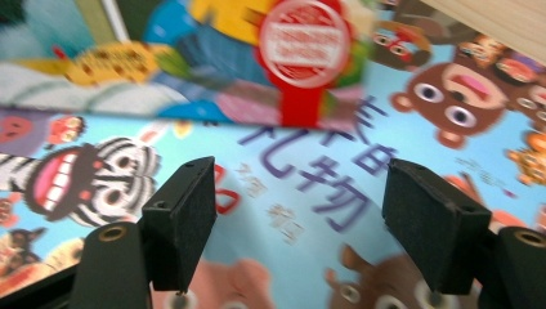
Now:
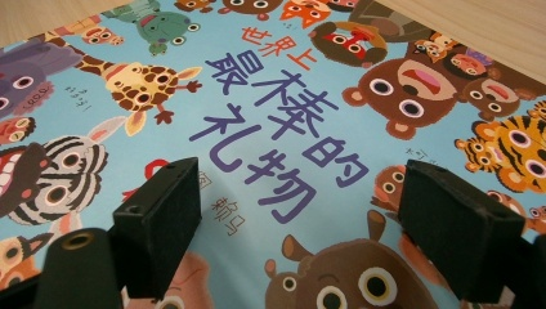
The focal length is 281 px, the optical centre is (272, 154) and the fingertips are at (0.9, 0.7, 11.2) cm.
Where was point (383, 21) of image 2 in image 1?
[427, 21]
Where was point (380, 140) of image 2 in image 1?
[430, 149]
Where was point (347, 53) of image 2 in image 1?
[390, 55]
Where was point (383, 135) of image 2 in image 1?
[433, 144]
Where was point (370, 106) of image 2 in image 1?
[418, 112]
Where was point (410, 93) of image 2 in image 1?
[458, 100]
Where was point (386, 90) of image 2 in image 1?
[434, 96]
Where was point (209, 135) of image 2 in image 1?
[257, 139]
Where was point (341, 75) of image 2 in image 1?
[387, 78]
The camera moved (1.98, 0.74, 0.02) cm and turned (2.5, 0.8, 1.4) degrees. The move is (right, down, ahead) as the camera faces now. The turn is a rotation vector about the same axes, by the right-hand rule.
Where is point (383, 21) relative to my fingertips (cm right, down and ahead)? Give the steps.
In image 1: (427, 21)
Lens distortion: small
Without the rotation = (427, 21) rotated by (-2.5, -0.8, -1.4) degrees = (416, 33)
Disparity in x = 416 - 383 = 33 px
Pixels from centre = 416 - 272 = 144 px
Depth = (focal length · move right - pixels from centre · move ahead) / disparity = (281 · 1.98 - 144 · 0.02) / 33 = (556.38 - 2.88) / 33 = 553.5 / 33 = 16.8 cm
Right of the camera = (x - centre x) · depth / focal length = (383 - 272) · 16.8 / 281 = 6.6 cm
Down from the camera = (y - centre y) · depth / focal length = (21 - 154) · 16.8 / 281 = -8.0 cm
From the fingertips = (right, down, depth) - fingertips = (6.6, -8.0, 16.8) - (0.9, 0.7, 11.2) = (5.7, -8.7, 5.6) cm
Between the fingers? no
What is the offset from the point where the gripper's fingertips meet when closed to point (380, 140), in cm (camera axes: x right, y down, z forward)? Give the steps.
In image 1: (430, 149)
Lens distortion: small
Without the rotation = (430, 149) rotated by (-2.5, -0.8, -1.4) degrees = (425, 157)
Disparity in x = 425 - 380 = 45 px
Pixels from centre = 425 - 272 = 153 px
Depth = (focal length · move right - pixels from centre · move ahead) / disparity = (281 · 1.98 - 153 · 0.02) / 45 = (556.38 - 3.06) / 45 = 553.32 / 45 = 12.3 cm
Right of the camera = (x - centre x) · depth / focal length = (380 - 272) · 12.3 / 281 = 4.7 cm
Down from the camera = (y - centre y) · depth / focal length = (140 - 154) · 12.3 / 281 = -0.6 cm
From the fingertips = (right, down, depth) - fingertips = (4.7, -0.6, 12.3) - (0.9, 0.7, 11.2) = (3.8, -1.3, 1.1) cm
Between the fingers? maybe
